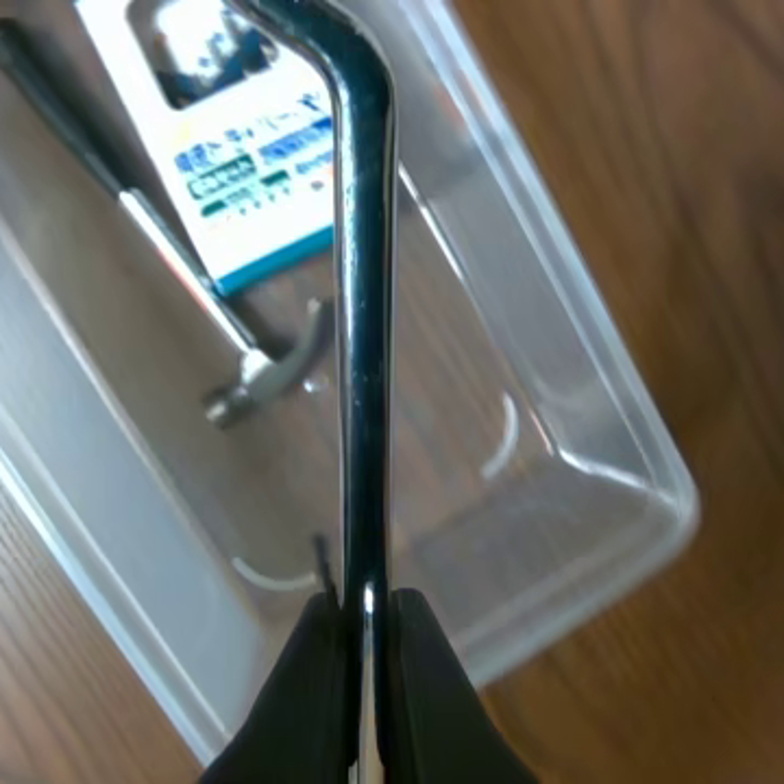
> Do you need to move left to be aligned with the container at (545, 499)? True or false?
false
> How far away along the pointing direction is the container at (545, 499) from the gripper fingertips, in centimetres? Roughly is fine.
Around 21 cm forward.
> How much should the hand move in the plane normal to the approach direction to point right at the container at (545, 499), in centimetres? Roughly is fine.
It's 9 cm right and 11 cm down in the gripper's frame.
